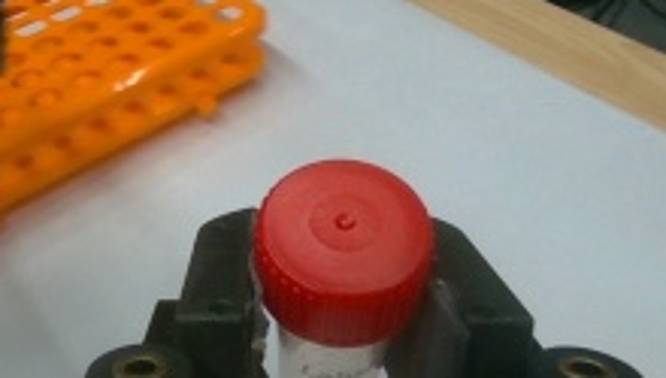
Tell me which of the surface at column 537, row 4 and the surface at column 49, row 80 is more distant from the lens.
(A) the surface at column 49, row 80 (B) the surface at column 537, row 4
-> (B) the surface at column 537, row 4
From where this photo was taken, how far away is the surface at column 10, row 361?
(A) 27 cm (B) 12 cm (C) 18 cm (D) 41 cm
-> (A) 27 cm
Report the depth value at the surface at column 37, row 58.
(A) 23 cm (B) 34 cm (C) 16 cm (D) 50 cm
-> (B) 34 cm
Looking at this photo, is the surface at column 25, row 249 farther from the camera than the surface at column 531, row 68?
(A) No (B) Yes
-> (A) No
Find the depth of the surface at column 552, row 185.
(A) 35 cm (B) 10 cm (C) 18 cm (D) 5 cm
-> (A) 35 cm
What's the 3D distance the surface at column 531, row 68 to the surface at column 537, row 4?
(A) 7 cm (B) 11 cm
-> (B) 11 cm
